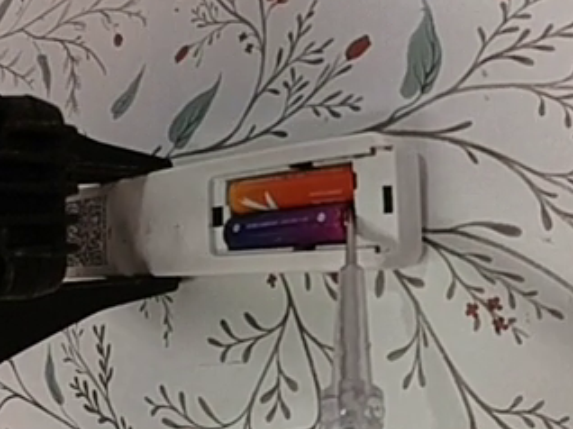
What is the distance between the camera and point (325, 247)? 163 mm
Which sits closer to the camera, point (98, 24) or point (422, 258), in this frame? Point (422, 258)
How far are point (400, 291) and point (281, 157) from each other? 49 mm
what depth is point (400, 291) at 167 mm
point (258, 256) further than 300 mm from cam No
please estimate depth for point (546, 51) 152 mm
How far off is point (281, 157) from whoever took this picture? 170 mm
